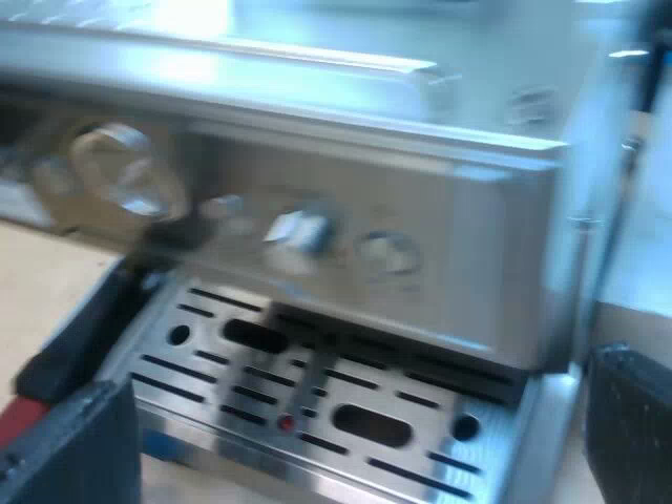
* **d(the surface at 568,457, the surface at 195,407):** 0.249 metres
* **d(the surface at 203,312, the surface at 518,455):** 0.249 metres
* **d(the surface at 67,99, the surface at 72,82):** 0.008 metres
